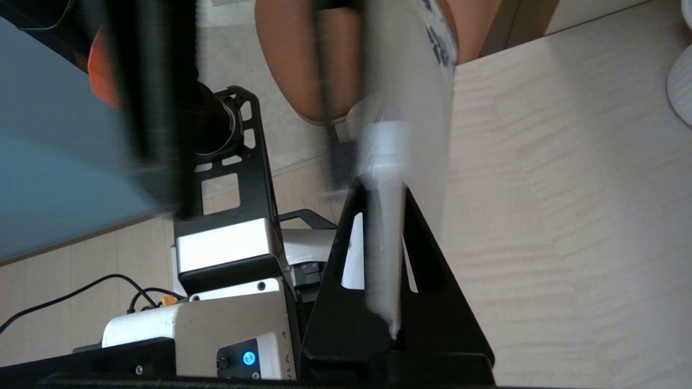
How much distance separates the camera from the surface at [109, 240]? 1.387 meters.
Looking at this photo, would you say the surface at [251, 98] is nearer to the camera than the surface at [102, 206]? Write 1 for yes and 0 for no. 1
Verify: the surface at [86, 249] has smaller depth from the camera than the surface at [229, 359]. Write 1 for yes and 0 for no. 0
